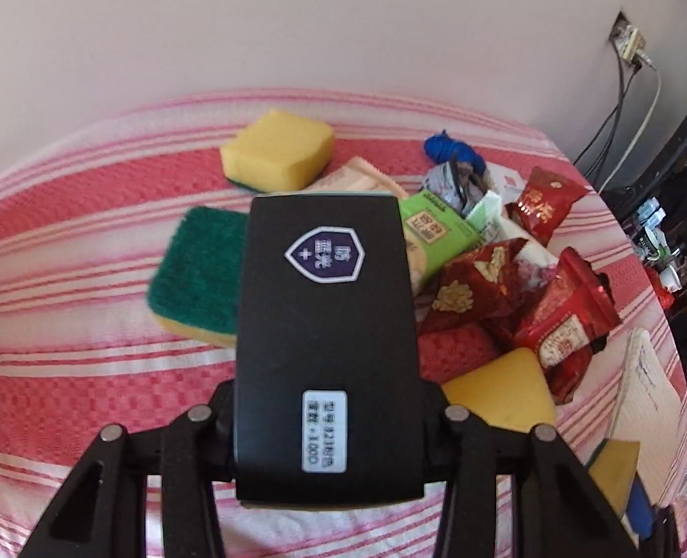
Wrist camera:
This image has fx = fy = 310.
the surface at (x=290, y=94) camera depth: 9.4 in
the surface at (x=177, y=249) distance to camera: 5.3 in
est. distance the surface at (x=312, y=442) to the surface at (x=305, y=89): 11.1 in
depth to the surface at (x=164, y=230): 6.7 in
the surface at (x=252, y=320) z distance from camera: 3.1 in
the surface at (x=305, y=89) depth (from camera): 9.7 in
